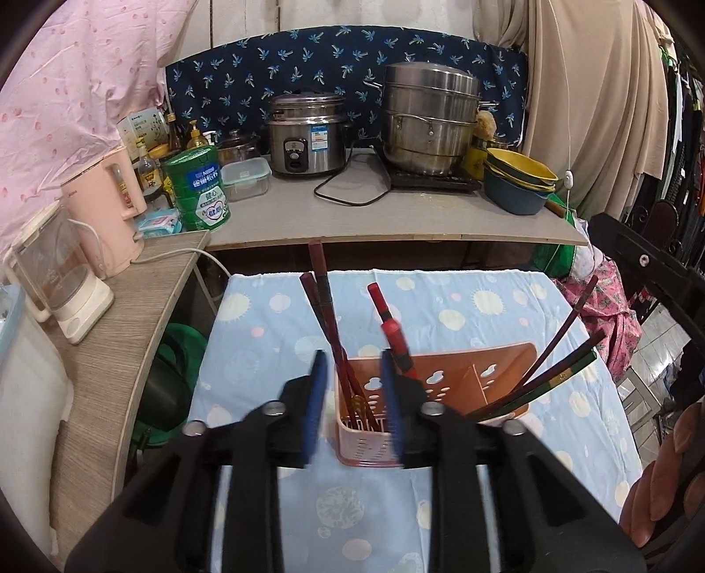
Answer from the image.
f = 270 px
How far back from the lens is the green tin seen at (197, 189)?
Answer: about 19.4 in
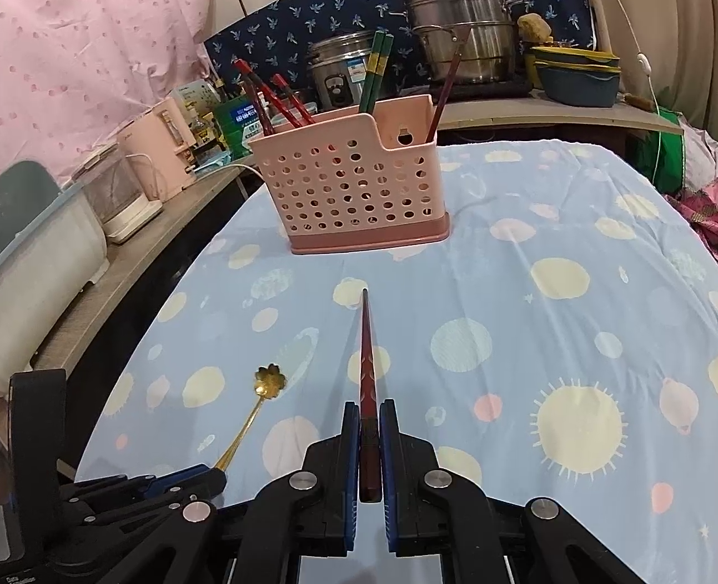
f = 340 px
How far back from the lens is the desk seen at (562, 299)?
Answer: about 9.6 in
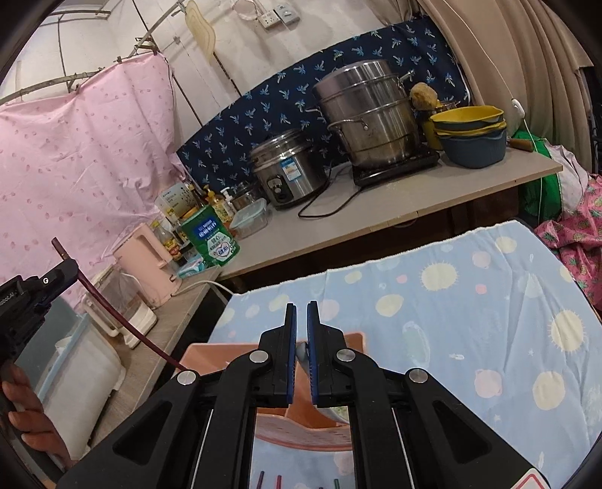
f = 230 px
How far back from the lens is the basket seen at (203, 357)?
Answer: about 8.6 in
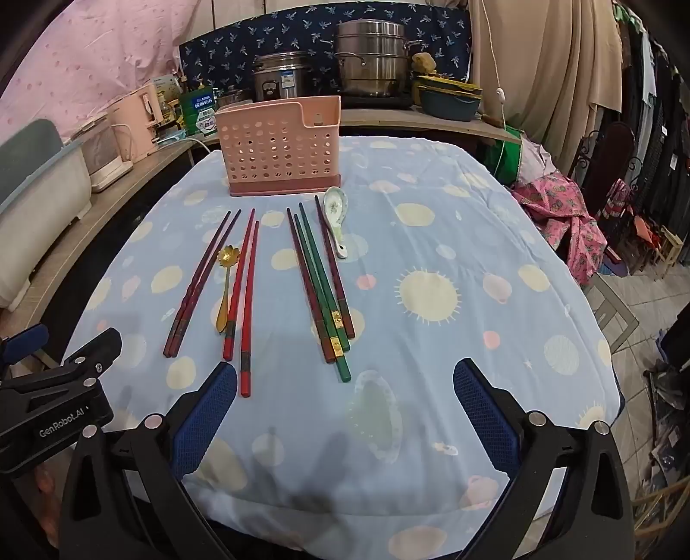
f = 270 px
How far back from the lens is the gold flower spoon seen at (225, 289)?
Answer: about 10.5 in
